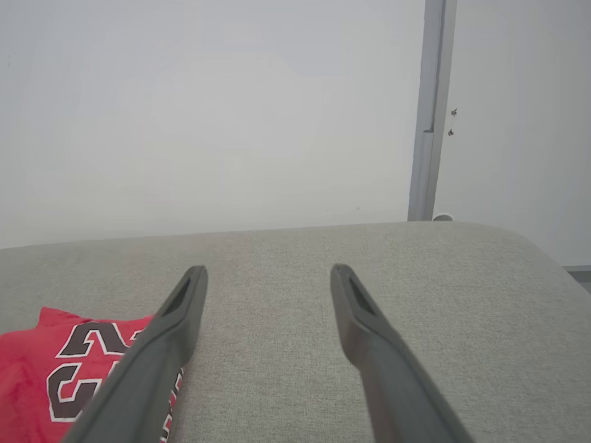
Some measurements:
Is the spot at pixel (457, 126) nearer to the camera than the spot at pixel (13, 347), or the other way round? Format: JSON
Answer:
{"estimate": "spot at pixel (13, 347)"}
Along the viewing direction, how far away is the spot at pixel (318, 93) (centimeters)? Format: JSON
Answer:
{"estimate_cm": 56.7}
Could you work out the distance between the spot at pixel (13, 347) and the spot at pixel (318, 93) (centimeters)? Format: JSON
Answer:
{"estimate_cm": 56.4}
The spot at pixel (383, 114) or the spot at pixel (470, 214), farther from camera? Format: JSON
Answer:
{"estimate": "spot at pixel (470, 214)"}
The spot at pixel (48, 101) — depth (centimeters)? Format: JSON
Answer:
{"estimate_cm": 56.0}
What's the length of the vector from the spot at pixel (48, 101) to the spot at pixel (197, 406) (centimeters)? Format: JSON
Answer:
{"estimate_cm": 66.7}
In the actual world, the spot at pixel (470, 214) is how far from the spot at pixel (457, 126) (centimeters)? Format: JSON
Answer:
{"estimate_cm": 21.2}
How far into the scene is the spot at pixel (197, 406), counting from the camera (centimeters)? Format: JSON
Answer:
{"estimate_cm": 24.2}
